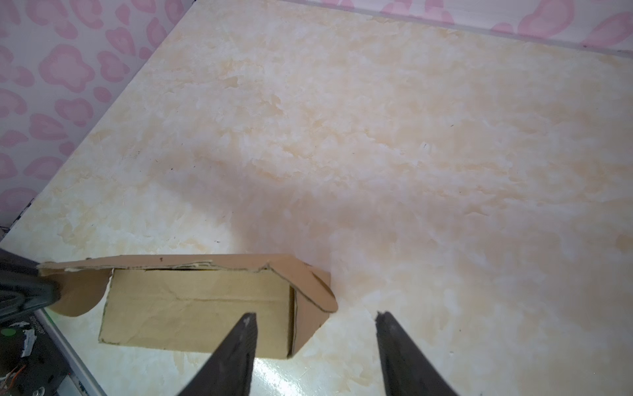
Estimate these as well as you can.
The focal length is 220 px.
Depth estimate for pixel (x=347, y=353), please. Around 25.8 centimeters.
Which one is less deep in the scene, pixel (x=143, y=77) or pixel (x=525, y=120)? Pixel (x=525, y=120).
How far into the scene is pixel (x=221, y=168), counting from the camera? Around 38.0 centimeters.
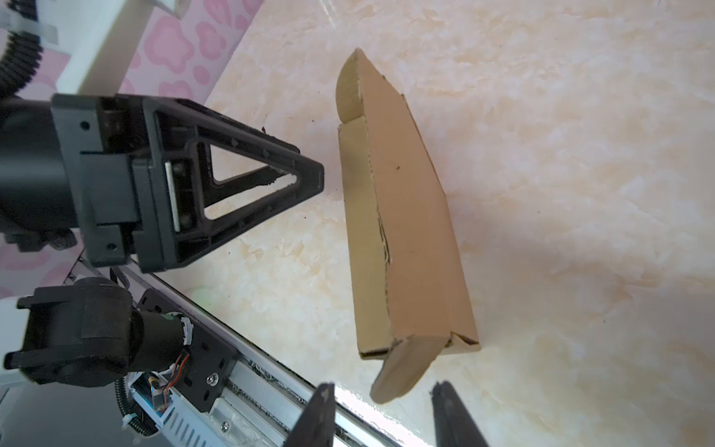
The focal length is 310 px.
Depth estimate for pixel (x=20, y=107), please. Around 14.2 centimeters.
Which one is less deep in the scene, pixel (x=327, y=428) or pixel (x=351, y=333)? Pixel (x=327, y=428).
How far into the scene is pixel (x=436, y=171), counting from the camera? Around 34.9 centimeters.
